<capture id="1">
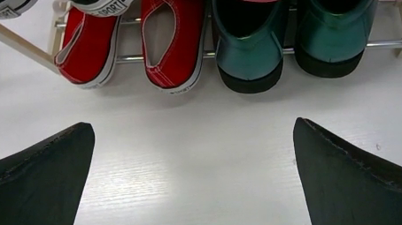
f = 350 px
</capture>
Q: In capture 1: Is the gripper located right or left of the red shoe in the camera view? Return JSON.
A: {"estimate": "right"}
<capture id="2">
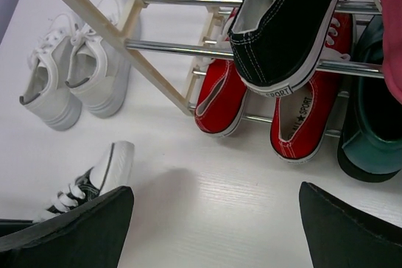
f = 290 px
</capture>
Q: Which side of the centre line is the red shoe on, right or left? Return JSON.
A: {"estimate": "right"}
